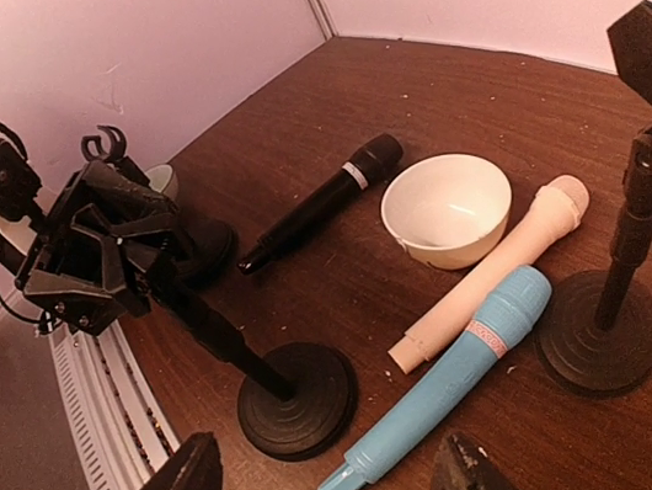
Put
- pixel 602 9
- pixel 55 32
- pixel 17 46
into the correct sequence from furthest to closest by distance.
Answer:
pixel 55 32 → pixel 17 46 → pixel 602 9

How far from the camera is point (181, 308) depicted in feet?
0.714

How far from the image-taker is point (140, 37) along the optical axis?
0.689 metres

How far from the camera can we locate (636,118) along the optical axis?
398 mm

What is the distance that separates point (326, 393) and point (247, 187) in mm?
358

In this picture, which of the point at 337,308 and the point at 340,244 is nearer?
the point at 337,308

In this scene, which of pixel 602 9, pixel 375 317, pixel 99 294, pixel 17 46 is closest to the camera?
pixel 99 294

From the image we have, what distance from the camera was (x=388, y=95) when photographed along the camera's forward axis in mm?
626

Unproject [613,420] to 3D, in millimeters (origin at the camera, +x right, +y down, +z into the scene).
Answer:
(209, 129, 235)

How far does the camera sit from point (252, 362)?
0.939 feet

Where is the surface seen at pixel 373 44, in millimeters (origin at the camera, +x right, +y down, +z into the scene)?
(98, -406, 779)

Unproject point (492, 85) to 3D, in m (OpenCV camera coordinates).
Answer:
(0.244, -0.230, 0.544)

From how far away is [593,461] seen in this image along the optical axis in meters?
0.225

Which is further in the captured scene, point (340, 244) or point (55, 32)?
point (55, 32)

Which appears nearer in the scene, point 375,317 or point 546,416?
point 546,416

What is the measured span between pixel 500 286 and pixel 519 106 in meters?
0.311

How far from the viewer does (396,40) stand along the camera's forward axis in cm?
76.0

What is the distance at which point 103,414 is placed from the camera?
41.3cm

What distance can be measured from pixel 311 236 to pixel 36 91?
599 mm

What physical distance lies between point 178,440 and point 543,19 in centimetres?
73.8

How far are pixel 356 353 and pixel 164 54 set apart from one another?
69.8 cm

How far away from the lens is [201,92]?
81.5cm

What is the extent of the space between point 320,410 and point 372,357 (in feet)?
0.215
